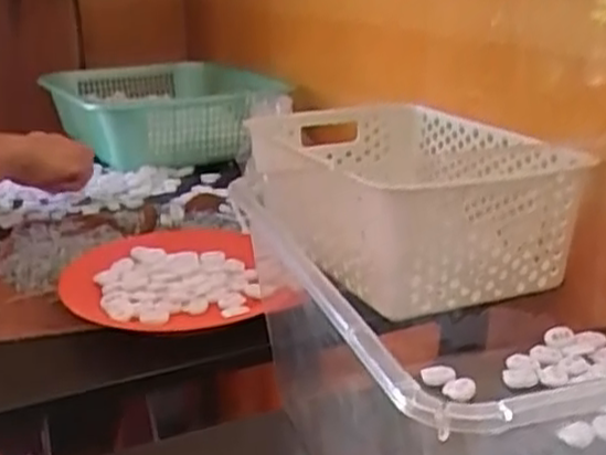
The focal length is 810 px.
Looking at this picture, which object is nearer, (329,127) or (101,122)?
(329,127)

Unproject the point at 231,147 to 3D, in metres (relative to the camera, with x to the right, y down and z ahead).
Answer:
(-0.100, -0.111, 1.128)

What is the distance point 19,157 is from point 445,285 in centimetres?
46.1

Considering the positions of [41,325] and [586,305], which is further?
[586,305]

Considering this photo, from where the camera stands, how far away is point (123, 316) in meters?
0.62

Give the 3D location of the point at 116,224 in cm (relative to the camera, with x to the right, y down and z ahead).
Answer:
(-19.8, -0.3, 86.3)

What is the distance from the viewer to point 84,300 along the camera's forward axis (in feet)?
2.10

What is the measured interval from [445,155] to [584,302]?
257 mm

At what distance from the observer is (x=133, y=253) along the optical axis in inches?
27.80

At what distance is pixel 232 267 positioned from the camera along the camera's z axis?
70.8 centimetres

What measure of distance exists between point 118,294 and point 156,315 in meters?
0.04

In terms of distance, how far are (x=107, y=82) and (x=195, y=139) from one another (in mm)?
341

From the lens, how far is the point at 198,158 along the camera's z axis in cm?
114.7

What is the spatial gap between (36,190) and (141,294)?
0.32 m

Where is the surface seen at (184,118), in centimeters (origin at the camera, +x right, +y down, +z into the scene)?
(-16.0, -14.7, 109.8)

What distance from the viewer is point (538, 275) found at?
0.67 meters

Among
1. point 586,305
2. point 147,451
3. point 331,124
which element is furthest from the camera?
point 331,124

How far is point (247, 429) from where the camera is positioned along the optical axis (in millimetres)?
471

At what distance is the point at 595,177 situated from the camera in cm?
62.6

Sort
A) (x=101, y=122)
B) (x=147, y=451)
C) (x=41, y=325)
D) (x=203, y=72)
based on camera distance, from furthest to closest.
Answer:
1. (x=203, y=72)
2. (x=101, y=122)
3. (x=41, y=325)
4. (x=147, y=451)

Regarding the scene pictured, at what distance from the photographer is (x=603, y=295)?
68.7 centimetres

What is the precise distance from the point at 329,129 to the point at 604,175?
1.069ft

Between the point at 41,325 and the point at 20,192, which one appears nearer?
the point at 41,325
